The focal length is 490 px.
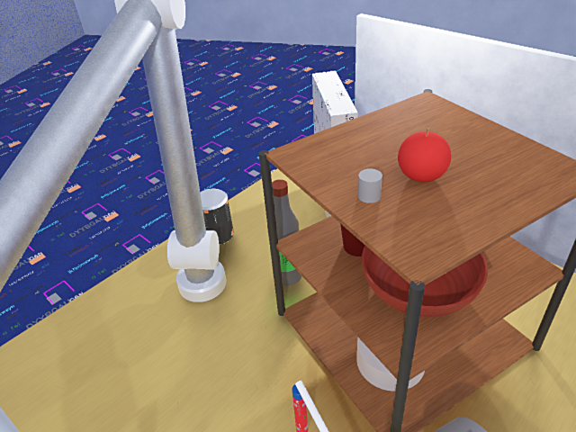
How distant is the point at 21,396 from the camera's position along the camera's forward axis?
32.66 inches

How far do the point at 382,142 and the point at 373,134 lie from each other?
26mm

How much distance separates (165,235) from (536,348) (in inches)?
64.90

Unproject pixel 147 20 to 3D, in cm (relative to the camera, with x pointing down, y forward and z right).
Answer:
(-27.1, 67.4, -19.5)

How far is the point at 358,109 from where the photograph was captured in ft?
4.895

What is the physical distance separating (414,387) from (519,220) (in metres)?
0.362

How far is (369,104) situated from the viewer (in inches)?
57.23

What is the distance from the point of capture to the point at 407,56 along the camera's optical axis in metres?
1.282

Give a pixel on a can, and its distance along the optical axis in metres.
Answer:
(217,213), 1.035 metres

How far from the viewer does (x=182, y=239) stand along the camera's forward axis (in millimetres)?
898

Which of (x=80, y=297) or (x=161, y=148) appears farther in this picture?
(x=80, y=297)

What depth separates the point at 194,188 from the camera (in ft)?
2.817

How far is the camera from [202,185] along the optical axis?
243.3 centimetres

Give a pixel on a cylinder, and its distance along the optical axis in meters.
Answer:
(370, 185), 0.583 meters

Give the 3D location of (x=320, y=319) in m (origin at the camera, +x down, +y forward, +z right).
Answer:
(0.193, 0.905, 0.061)

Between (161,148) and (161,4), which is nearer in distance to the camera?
(161,4)

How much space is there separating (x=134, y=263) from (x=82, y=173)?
1740 mm

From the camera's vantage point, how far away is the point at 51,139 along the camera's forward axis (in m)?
0.541

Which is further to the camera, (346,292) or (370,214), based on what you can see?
(346,292)
